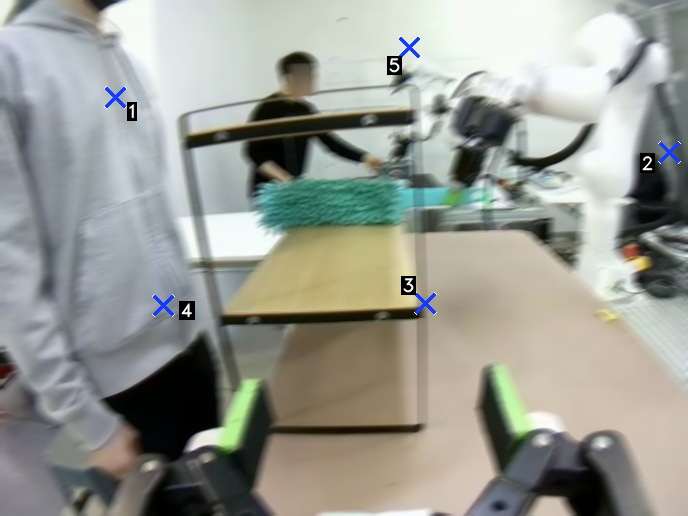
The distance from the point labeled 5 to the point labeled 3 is 326.8 centimeters.
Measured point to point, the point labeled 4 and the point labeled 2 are 395.0 centimeters apart.
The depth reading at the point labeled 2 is 257.7 centimeters.
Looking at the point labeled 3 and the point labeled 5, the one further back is the point labeled 5.
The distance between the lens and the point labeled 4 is 49.1 centimeters.
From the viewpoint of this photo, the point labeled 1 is 44.0 centimeters away.
